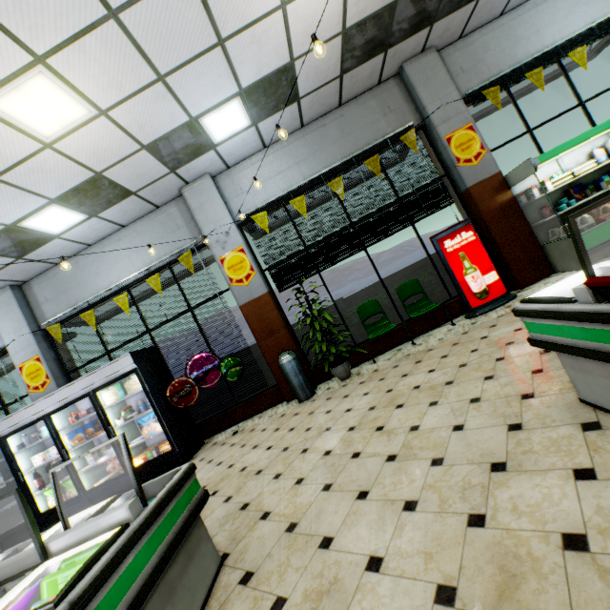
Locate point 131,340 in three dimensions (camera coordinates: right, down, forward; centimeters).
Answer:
(-381, 78, 667)

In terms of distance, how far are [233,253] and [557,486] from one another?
19.2 ft

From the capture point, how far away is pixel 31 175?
4.38m

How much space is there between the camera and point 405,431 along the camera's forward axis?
297 cm

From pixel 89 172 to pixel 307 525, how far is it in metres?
5.68

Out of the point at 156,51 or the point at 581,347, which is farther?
the point at 156,51

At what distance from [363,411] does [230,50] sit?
504 cm

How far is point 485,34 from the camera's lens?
241 inches

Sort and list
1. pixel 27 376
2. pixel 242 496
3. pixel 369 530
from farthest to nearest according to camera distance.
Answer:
pixel 27 376 → pixel 242 496 → pixel 369 530

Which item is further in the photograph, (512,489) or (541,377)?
(541,377)

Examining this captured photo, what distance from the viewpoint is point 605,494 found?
150 centimetres

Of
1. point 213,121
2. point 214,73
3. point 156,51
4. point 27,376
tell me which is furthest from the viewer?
point 27,376

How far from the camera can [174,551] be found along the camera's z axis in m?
1.93

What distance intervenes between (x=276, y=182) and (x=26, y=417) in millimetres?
6686

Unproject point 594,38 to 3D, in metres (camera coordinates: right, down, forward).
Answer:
(6.01, -5.53, 6.34)

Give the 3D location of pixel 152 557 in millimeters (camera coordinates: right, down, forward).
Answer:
(-899, 1490, 1803)

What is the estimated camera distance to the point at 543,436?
2.05 meters

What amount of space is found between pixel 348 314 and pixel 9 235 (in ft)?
20.9

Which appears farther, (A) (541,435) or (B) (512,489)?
(A) (541,435)

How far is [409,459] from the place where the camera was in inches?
98.8

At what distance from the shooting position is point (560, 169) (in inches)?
233

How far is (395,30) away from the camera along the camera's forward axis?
16.7 ft

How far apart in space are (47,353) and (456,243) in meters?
8.91
